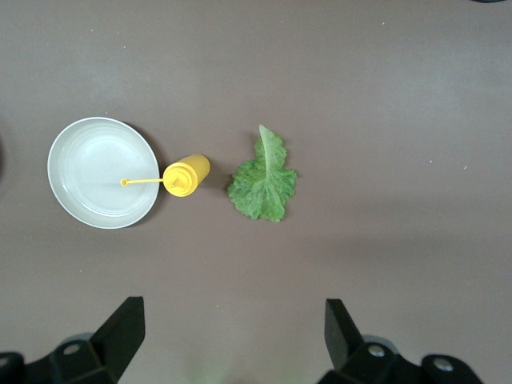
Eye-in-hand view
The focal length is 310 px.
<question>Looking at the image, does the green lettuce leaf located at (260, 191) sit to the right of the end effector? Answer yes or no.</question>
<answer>Yes</answer>
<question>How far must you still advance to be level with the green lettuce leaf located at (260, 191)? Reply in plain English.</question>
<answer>Ignoring sideways offset, the green lettuce leaf located at (260, 191) is ahead of the fingertips along the gripper's pointing direction by 0.391 m.</answer>
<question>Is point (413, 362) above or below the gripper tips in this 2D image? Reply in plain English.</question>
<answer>In the 2D image, point (413, 362) is below the gripper tips.</answer>
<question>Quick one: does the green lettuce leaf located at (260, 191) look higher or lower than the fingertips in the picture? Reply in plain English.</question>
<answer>In the picture, the green lettuce leaf located at (260, 191) appears higher than the fingertips.</answer>
